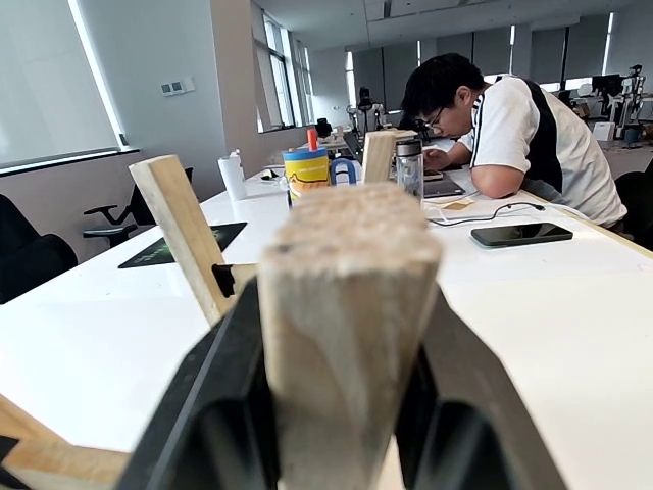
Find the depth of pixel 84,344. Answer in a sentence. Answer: The estimated depth of pixel 84,344 from the camera is 44.5 centimetres.
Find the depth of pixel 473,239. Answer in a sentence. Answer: The estimated depth of pixel 473,239 from the camera is 60.9 centimetres.
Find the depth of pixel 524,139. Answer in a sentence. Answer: The estimated depth of pixel 524,139 from the camera is 82.1 centimetres.
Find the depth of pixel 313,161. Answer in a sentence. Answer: The estimated depth of pixel 313,161 from the camera is 54.4 centimetres.
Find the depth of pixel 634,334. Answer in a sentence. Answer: The estimated depth of pixel 634,334 from the camera is 32.6 centimetres.
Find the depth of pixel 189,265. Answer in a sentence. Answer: The estimated depth of pixel 189,265 from the camera is 15.4 centimetres.
